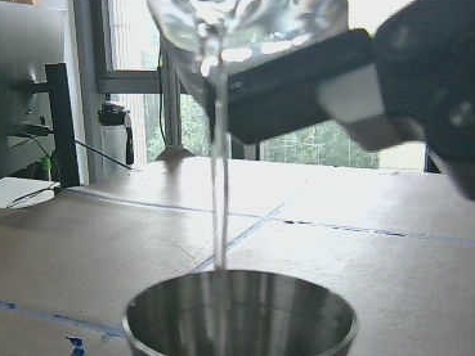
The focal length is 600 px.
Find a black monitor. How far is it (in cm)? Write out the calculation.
Location: (4, 45)
Endpoints: (9, 3), (12, 174)
Apparent span = sqrt((12 - 9)^2 + (174 - 3)^2) = 171 px
Real span ≈ 31.1 cm
Distance = focal length * real span / apparent span = 600 * 31.1 / 171 = 109.1 cm
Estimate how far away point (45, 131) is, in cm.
122.8
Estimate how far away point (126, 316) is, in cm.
16.8
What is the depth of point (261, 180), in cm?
117.2
